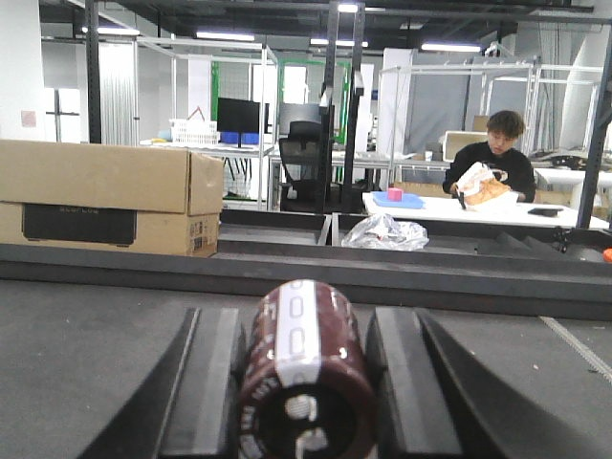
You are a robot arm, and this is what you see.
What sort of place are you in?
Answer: You're in an indoor workspace with desks, metal frames and ceiling lights.
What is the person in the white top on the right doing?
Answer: Their top is black, not white; they're looking down at something they're holding.
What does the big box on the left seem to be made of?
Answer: Brown cardboard
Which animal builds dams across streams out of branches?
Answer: The beaver
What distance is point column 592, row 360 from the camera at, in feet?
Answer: About 2.5 feet
